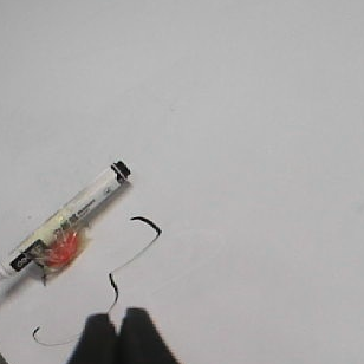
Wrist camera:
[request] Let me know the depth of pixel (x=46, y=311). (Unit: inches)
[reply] 15.4in.
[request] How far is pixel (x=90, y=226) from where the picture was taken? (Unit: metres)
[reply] Approximately 0.420m.
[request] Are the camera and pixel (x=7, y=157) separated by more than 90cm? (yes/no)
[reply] no
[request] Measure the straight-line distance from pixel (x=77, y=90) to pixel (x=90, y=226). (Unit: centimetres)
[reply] approx 16.3cm
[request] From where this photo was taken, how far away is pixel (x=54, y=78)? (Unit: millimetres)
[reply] Depth: 561mm.
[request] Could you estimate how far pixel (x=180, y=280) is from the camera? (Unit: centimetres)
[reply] It's about 36.3cm away.
